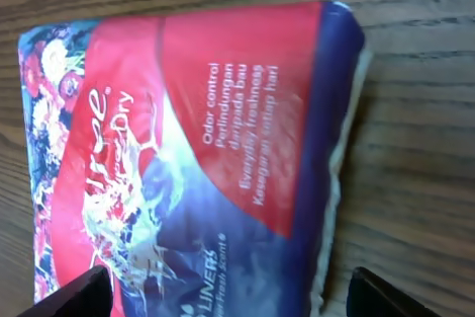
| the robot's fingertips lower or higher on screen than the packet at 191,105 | lower |
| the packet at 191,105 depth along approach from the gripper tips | 0.02 metres |
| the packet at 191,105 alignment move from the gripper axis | 0.01 metres to the left, then 0.05 metres up |
